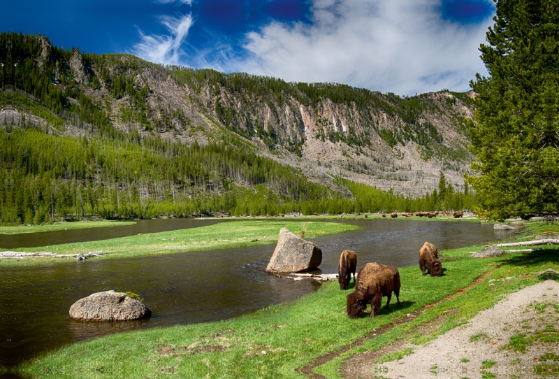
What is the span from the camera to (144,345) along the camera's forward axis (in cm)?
1527

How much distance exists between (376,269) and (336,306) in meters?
4.13

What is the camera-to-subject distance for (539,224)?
64375 mm

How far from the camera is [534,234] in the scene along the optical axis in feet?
159

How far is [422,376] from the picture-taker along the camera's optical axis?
1035cm

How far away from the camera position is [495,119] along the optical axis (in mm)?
25016

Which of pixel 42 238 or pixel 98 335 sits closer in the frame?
pixel 98 335

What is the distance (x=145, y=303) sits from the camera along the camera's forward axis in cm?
2406

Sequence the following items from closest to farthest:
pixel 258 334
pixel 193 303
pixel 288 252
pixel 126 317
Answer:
pixel 258 334
pixel 126 317
pixel 193 303
pixel 288 252

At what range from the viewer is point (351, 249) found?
47.8 meters

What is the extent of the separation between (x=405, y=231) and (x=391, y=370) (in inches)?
2757

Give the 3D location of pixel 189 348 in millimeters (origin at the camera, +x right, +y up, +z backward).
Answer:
(-4032, -7139, -14680)

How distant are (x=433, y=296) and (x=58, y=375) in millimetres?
20421

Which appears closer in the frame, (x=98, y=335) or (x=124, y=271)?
(x=98, y=335)

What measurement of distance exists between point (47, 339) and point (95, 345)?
352 cm

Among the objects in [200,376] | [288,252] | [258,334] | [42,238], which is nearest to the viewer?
[200,376]

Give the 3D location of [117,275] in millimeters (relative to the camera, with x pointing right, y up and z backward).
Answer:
(-16680, -8788, -33562)

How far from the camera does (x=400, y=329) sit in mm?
15391

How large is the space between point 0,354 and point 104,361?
19.4ft

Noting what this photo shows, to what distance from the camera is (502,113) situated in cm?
2395

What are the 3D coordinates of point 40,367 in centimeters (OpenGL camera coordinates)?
(-975, -726, -1335)

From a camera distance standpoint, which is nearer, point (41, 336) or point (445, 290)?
point (41, 336)

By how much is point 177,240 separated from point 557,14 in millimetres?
57592
